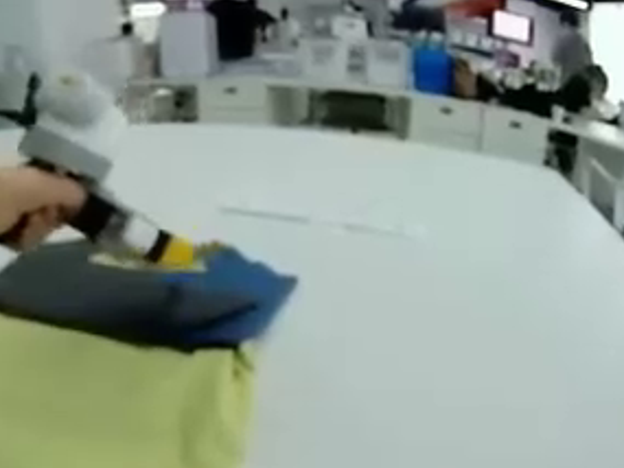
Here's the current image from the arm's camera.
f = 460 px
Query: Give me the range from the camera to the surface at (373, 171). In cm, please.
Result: 90.8 cm.
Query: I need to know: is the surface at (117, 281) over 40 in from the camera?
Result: No.
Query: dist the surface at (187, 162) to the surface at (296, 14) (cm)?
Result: 630.7 cm.
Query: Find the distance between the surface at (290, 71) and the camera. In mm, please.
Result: 2658 mm.
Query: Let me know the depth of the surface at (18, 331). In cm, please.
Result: 36.1 cm.
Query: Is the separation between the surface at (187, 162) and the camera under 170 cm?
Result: Yes.
